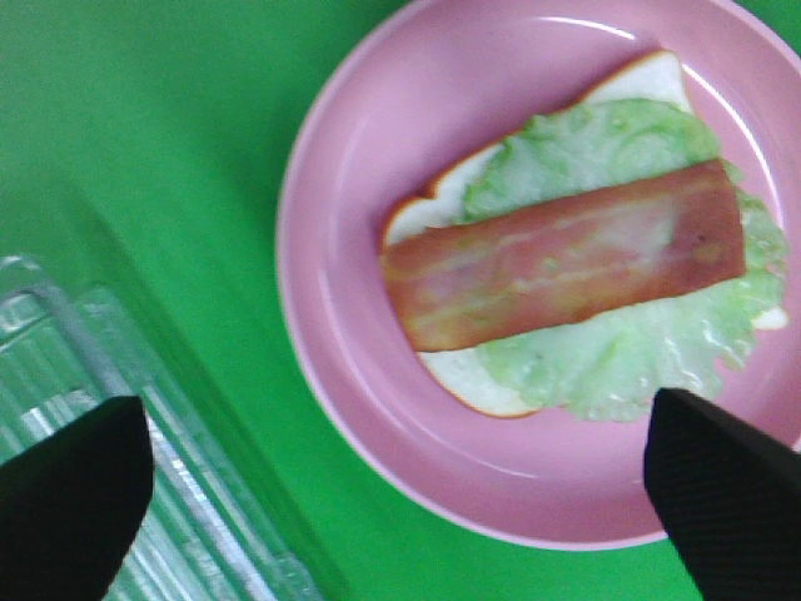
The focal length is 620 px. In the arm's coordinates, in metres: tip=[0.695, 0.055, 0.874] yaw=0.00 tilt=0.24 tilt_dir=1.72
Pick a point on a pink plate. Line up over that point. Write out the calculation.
Pink plate: at (452, 74)
Going straight down, the gripper lands at: (402, 318)
Gap right in the picture ≈ 0.016 m
Gap up in the picture ≈ 0.091 m
Picture right, in the arm's axes = (cos(yaw), sin(yaw)) = (cos(0.00), sin(0.00)) = (1.000, 0.000)
Picture up, in the arm's axes = (-sin(yaw), cos(yaw)) = (0.000, 1.000)
Move = gap right × picture right + gap up × picture up = 0.016 × (1.000, 0.000) + 0.091 × (0.000, 1.000) = (0.016, 0.091) m
Target = tip + move = (0.695, 0.055) + (0.016, 0.091) = (0.711, 0.146) m
Distance to move = √(0.016² + 0.091²) = 0.092 m
Lined up before the move (within 0.02 m)? 0.092 ≥ 0.02, so no
